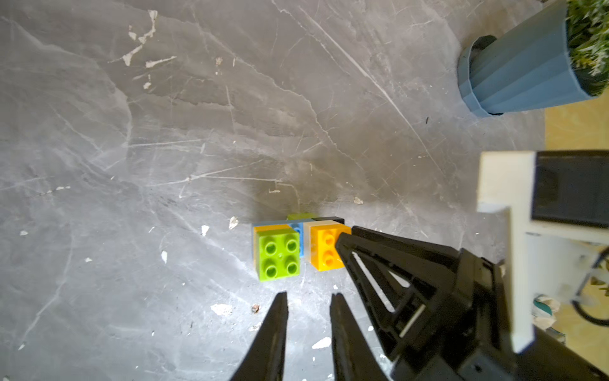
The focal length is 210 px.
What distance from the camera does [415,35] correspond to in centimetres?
34.3

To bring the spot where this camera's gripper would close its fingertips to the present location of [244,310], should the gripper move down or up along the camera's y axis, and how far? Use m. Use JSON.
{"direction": "down", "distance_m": 0.084}

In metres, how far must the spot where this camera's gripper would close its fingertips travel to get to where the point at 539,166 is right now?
0.134

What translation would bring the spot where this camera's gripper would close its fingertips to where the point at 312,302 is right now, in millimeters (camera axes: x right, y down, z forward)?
(8, 91, 178)

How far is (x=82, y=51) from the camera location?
0.639 ft

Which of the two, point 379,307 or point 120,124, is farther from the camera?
point 120,124

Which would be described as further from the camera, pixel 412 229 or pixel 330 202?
pixel 412 229

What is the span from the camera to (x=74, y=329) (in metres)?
0.191

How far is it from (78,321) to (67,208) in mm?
96

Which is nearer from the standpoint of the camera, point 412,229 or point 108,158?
point 108,158

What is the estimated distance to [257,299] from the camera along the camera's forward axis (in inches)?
9.77

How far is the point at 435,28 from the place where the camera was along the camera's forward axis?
1.178 ft

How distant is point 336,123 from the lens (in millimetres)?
288

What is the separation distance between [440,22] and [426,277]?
0.423 m

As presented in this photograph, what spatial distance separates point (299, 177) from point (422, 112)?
235 mm

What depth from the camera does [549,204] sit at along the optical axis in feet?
0.344

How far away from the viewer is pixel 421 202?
0.342 metres

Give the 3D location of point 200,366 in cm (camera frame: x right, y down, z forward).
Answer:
(-11.3, 18.2, 22.7)

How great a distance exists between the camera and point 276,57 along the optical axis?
0.260 m

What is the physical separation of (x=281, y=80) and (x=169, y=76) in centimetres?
12.0

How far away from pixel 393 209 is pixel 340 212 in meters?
0.092

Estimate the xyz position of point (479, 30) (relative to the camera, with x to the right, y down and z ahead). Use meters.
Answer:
(0.329, -0.275, 0.402)

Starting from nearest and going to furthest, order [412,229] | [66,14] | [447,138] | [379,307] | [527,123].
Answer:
[379,307]
[66,14]
[412,229]
[447,138]
[527,123]

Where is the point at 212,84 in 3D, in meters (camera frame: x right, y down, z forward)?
(-0.104, -0.103, 0.234)

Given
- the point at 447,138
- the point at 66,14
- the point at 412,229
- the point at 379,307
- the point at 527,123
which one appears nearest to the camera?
the point at 379,307

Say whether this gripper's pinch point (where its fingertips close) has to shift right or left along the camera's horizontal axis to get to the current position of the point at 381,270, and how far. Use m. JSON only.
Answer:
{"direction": "right", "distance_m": 0.058}

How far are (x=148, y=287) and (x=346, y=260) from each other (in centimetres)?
19.7
